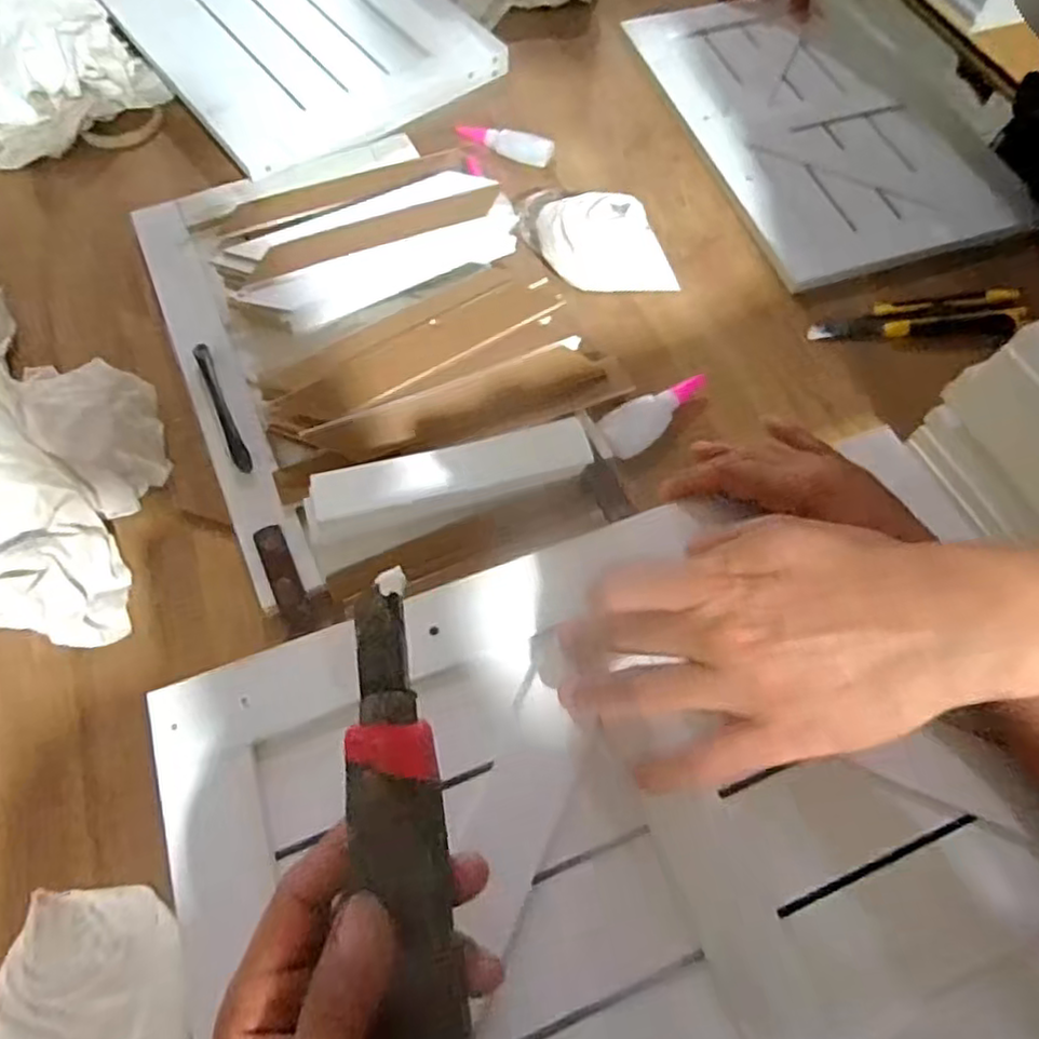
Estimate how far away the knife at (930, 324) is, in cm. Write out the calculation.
Opposite edges: (808, 331), (1025, 321)
Actual size parallel to the image plane ~ 18.7 cm
Size in pixels = sqrt((1025 - 808)**2 + (331 - 321)**2) = 217 px
Focal length ~ 720 px
Distance from the camera = focal length * actual size / size in pixels = 720 * 18.7 / 217 = 62.0 cm
